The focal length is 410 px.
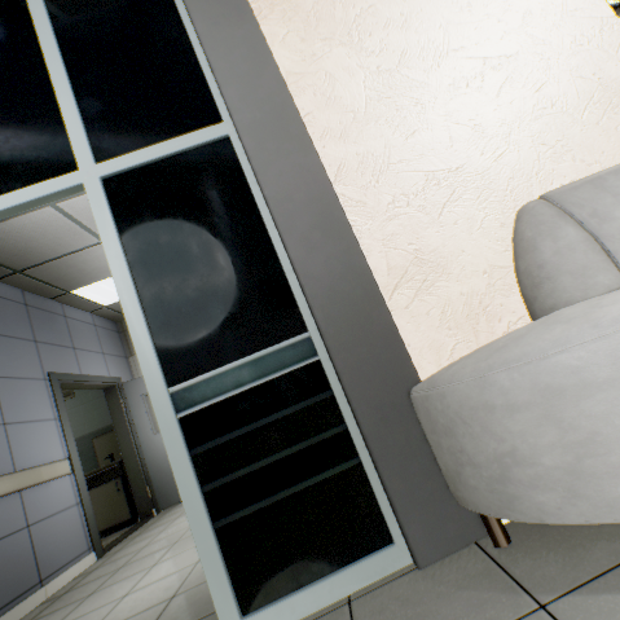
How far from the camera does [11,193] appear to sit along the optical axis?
192cm

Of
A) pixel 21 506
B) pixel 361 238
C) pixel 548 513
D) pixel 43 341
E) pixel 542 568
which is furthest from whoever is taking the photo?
pixel 43 341

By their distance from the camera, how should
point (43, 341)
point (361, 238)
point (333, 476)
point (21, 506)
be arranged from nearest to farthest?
point (333, 476), point (361, 238), point (21, 506), point (43, 341)

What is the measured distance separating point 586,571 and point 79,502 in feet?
17.3

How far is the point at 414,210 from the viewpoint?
1813 mm

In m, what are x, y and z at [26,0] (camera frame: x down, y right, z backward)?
(-1.60, -1.46, -2.16)

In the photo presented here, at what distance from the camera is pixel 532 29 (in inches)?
78.3

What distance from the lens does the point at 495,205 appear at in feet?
5.94

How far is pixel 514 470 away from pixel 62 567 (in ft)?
15.8

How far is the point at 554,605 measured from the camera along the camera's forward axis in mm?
1051

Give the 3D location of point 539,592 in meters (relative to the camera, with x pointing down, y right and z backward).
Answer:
(0.76, 0.62, -1.12)

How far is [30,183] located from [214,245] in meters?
0.90

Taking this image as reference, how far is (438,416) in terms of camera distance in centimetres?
138

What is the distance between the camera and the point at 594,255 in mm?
1463

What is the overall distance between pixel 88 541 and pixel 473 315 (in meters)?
5.07

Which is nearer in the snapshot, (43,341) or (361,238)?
(361,238)

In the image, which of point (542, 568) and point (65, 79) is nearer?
point (542, 568)

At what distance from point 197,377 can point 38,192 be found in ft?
3.66

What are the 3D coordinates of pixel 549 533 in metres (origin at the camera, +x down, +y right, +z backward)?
(0.74, 0.80, -1.36)

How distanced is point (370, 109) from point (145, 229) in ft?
3.90

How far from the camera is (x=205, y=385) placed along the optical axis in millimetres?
1757

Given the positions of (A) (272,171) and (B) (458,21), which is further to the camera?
(B) (458,21)

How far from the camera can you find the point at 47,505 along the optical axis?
4.44m
